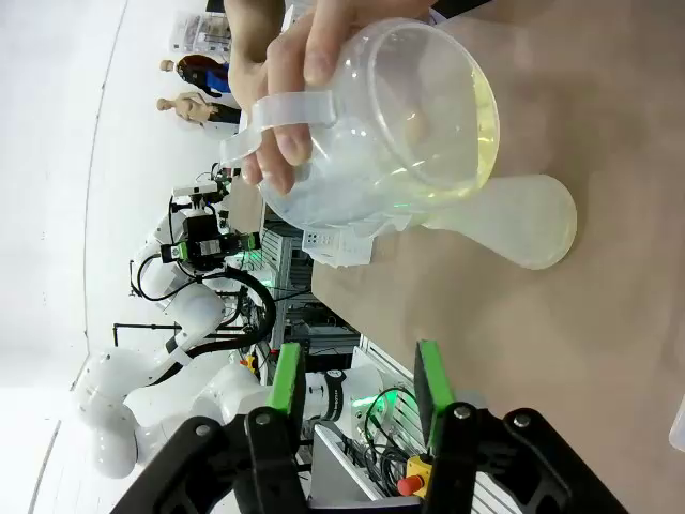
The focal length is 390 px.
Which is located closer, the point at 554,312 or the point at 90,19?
the point at 554,312

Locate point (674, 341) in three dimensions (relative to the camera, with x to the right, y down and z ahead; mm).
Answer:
(288, 68, 244)

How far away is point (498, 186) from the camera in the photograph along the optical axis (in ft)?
1.069

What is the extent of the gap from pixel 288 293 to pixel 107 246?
352.2cm

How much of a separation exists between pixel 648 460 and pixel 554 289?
0.211m

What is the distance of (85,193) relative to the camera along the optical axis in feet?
12.814

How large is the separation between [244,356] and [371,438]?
1533 mm

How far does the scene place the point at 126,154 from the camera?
13.025 feet

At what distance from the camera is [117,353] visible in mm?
660

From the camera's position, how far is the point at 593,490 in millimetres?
66

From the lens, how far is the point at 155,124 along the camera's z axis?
399.0 cm

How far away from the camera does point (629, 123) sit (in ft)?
0.956

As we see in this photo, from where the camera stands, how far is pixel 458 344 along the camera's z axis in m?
0.512

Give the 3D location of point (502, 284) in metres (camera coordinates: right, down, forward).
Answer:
(0.194, 0.026, 0.449)

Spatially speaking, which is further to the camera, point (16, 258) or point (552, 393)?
point (16, 258)

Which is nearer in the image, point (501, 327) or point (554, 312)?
point (554, 312)

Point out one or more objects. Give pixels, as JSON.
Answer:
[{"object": "beaker", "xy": [417, 118]}]

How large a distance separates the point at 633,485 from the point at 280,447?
1.216ft
